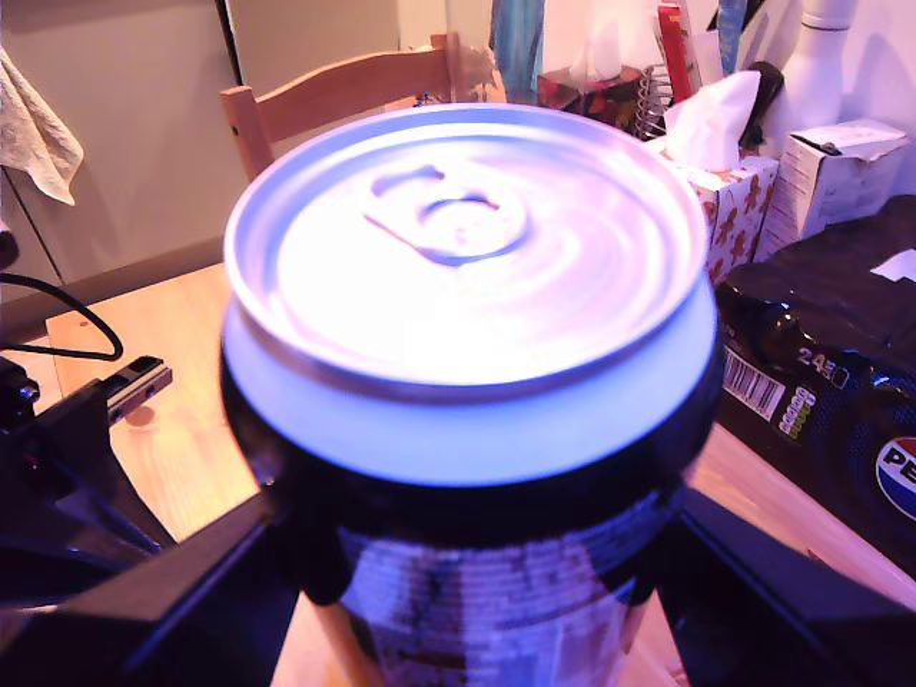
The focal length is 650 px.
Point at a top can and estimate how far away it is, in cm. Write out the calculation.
Position in the image: (450, 244)
Endpoints: (225, 246), (706, 246)
Apparent size = 706 - 225 = 481 px
True size: about 5.1 cm
Distance from the camera = focal length * true size / apparent size = 650 * 5.1 / 481 = 6.9 cm
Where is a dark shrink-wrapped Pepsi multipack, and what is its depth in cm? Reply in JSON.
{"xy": [819, 318], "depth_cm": 44.6}
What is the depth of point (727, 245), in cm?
64.5
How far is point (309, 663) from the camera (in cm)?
39.8
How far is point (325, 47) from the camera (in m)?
1.812
